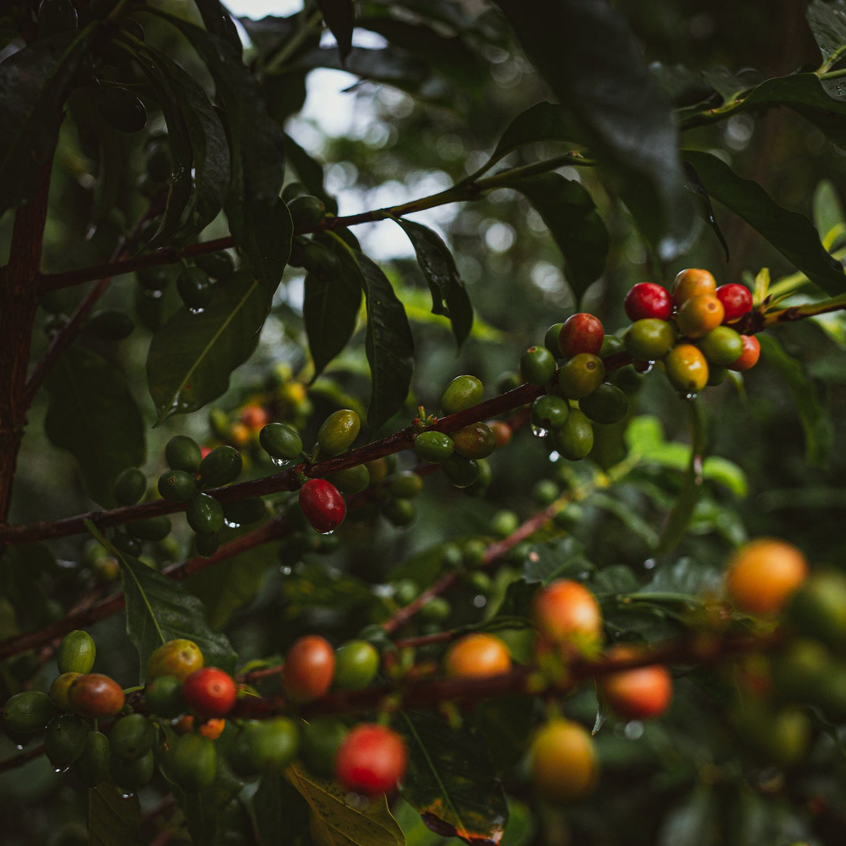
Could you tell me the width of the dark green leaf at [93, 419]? Close to 3.7 centimeters.
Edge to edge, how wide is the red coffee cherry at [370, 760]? Close to 1.4 centimeters.
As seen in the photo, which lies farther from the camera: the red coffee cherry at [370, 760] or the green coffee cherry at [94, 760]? The green coffee cherry.
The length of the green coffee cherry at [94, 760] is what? My estimate is 1.5 centimeters.
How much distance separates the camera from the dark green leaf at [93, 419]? It's 38.4 centimeters away.
